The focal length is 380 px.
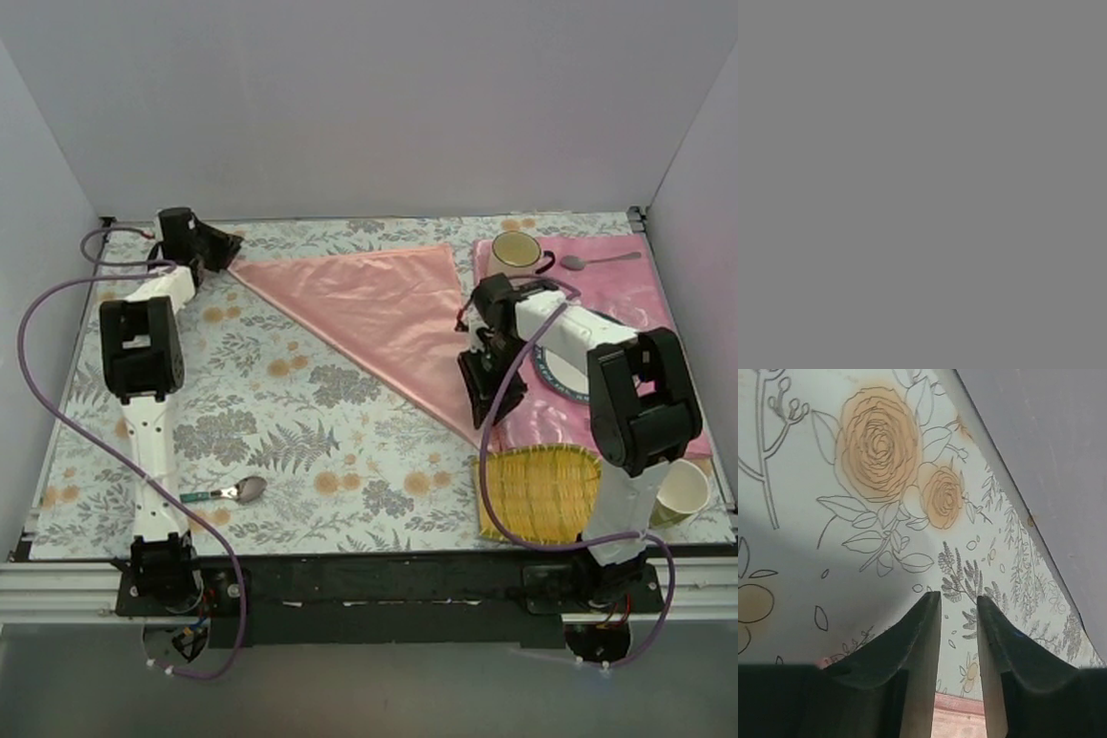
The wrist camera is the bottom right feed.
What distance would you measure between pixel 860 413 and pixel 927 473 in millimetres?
39

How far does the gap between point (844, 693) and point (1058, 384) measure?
0.16m

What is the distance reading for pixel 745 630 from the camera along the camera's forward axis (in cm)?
10.7

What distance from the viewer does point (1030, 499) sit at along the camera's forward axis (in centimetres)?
25.4

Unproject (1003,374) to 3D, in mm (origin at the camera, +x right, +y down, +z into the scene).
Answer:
(37, -82, 168)

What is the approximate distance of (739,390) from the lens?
96mm

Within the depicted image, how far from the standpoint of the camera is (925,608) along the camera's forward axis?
0.416ft

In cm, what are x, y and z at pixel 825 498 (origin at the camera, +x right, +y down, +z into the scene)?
(-3.0, -1.7, 11.9)

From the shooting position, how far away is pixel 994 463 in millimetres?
217

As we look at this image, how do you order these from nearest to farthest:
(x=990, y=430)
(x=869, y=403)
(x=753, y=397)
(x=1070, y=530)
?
(x=753, y=397)
(x=869, y=403)
(x=990, y=430)
(x=1070, y=530)

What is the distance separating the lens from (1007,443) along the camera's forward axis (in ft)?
0.69

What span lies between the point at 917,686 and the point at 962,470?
0.10 m

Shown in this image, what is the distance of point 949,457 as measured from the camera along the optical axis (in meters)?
0.16

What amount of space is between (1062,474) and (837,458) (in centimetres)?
14.5

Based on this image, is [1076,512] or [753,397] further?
[1076,512]

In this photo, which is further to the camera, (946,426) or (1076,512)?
(1076,512)

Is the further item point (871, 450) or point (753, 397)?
point (871, 450)

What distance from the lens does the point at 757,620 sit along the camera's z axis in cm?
10.9

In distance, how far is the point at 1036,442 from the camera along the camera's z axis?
0.654 feet

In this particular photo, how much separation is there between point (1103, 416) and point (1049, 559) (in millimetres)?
143

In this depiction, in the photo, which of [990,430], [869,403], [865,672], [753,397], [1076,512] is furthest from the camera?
[1076,512]

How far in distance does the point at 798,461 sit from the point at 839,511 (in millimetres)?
21

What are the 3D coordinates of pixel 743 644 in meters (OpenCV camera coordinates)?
(-0.049, 0.025, 0.107)
